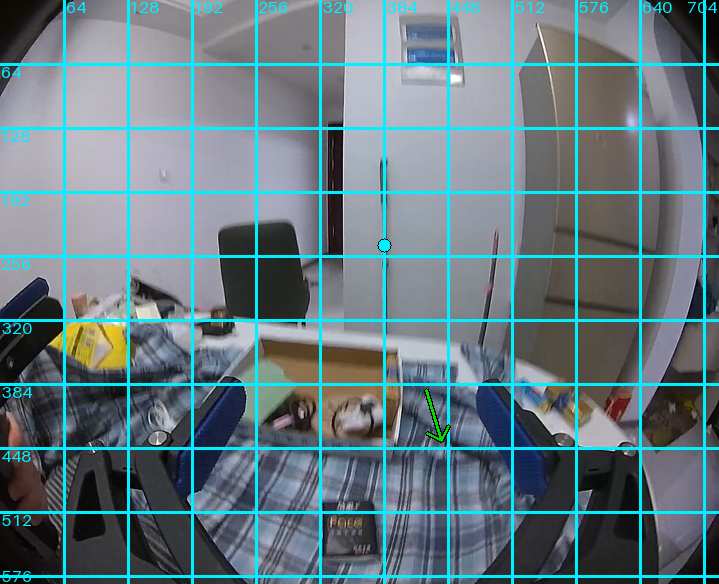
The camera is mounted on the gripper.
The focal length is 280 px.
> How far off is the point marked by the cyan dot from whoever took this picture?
I'd say 144.1 cm.
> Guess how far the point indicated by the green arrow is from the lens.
I'd estimate 30.0 cm.
